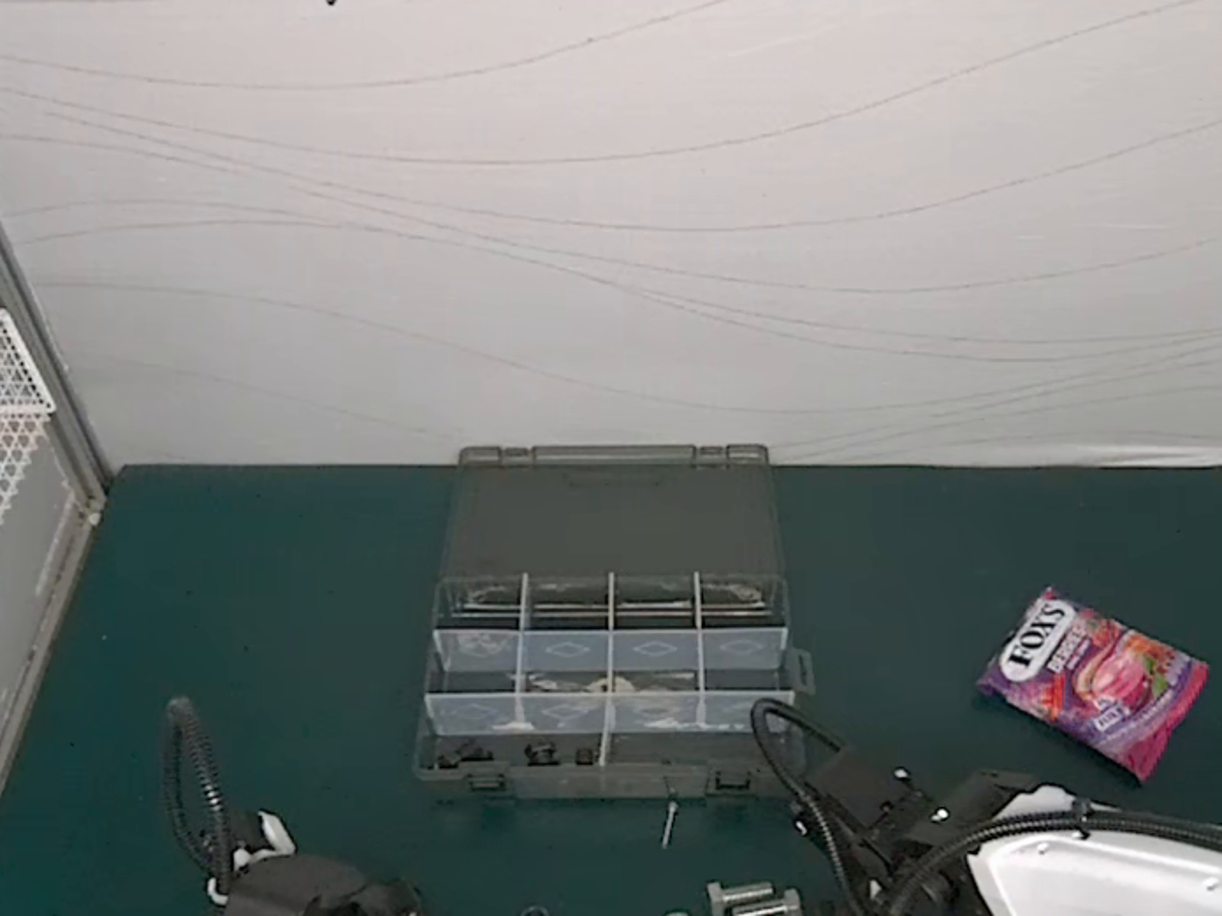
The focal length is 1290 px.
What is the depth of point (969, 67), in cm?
96.4
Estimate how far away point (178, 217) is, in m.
1.046
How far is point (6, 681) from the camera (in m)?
1.134
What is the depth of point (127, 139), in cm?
99.9
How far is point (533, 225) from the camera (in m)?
1.081
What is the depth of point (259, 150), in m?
1.010
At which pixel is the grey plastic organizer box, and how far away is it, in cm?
(603, 621), 107.2 cm
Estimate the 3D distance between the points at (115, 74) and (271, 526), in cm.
42.5
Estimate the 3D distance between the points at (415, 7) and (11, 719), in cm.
68.9
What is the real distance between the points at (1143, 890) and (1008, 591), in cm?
58.3
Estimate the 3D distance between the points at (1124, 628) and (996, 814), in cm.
49.4
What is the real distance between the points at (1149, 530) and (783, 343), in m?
0.402
